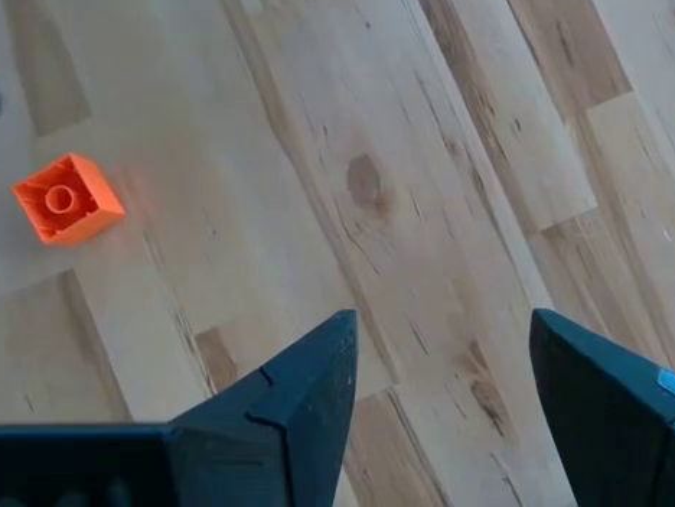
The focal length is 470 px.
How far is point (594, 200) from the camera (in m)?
0.250
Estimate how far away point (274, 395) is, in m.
0.066
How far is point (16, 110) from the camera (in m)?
0.245
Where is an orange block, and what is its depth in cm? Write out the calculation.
Pixel: (68, 198)
Endpoints: (48, 167), (90, 238)
Span in pixels = √((90 − 48)² + (238 − 167)²) = 82 px
Real span ≈ 3.8 cm
Distance from the camera = focal length × real span / span in pixels = 470 × 3.8 / 82 = 21.8 cm
